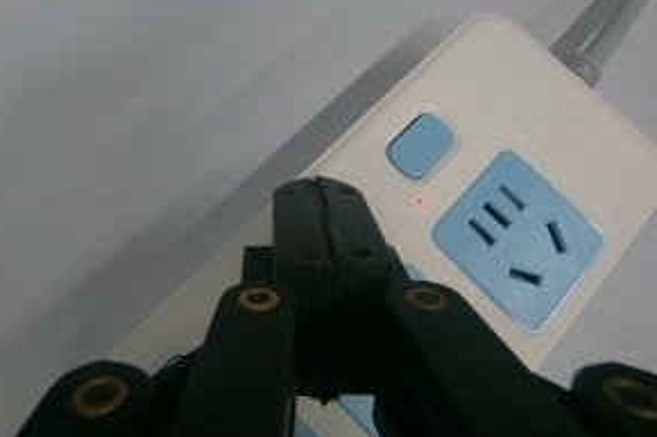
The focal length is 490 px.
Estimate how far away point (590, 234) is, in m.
0.123
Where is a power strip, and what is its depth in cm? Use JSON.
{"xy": [508, 177], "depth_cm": 12.5}
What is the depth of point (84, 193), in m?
0.142
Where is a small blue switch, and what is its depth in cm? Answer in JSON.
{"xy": [422, 143], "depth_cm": 12.5}
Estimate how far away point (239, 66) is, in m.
0.158
